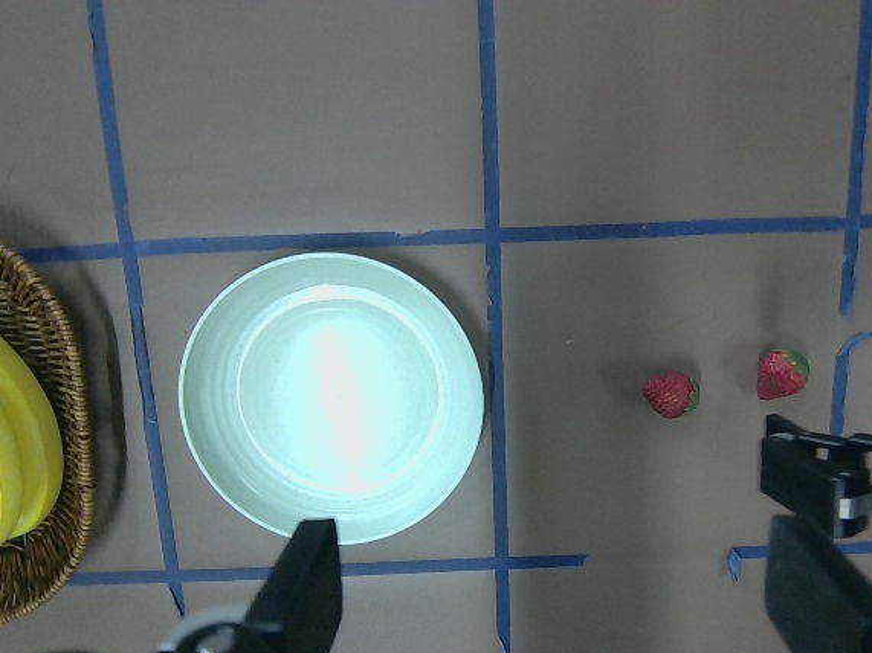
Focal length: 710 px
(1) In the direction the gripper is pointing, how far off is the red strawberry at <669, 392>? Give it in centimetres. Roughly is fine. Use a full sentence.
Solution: Counting only the direction the gripper points, the red strawberry at <669, 392> is ahead of the jaw tips by 30 cm.
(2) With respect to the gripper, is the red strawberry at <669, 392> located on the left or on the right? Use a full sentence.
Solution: For alignment with the red strawberry at <669, 392>, the direction of travel is right.
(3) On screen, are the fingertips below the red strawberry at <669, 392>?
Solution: Yes.
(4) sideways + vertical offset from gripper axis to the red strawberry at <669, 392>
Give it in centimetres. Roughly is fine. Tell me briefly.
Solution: Move 9 cm to the right and 4 cm down.
